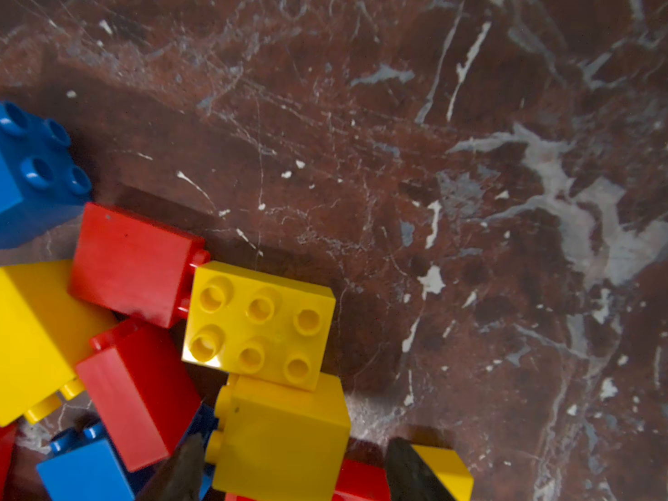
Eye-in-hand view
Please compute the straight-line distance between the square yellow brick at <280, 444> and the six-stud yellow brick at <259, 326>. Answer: 3.5cm.
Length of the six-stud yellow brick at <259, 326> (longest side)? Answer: 4.7cm.
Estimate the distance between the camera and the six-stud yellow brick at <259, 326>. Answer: 10.4cm.
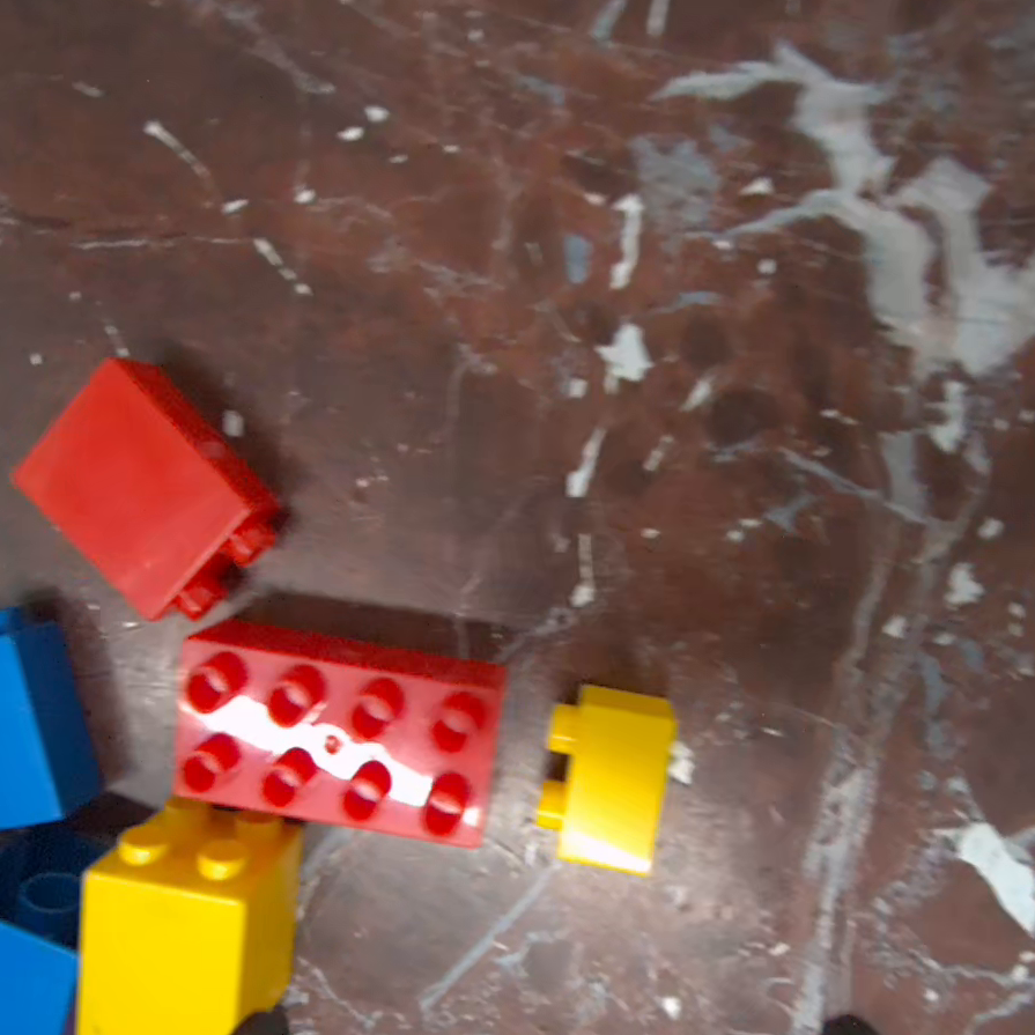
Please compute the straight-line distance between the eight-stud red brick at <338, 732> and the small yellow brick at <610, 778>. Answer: 5.5cm.
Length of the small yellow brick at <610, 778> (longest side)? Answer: 3.4cm.
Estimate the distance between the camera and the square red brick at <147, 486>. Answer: 15.3cm.
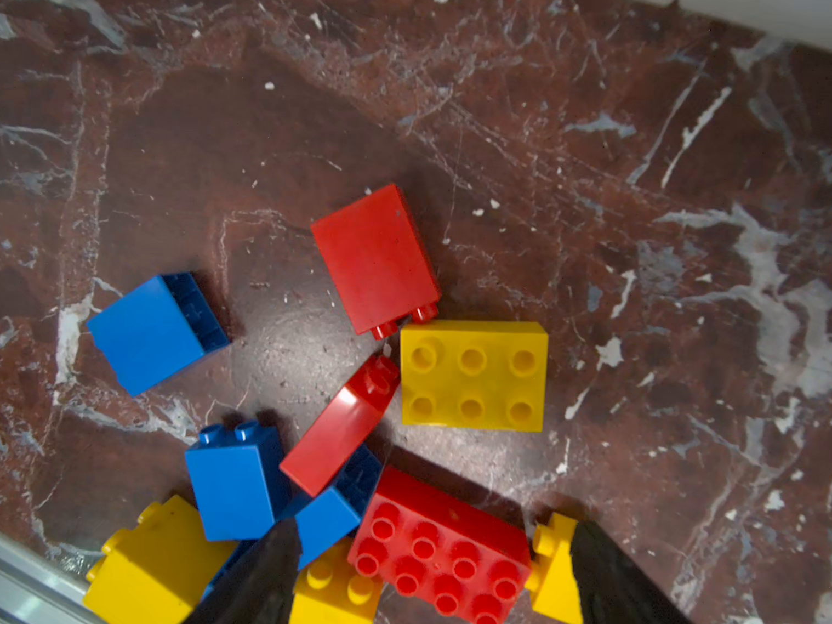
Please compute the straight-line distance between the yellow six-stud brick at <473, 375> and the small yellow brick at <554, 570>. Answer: 7.8cm.
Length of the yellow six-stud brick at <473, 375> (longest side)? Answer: 4.8cm.
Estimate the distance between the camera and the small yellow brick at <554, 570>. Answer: 13.8cm.
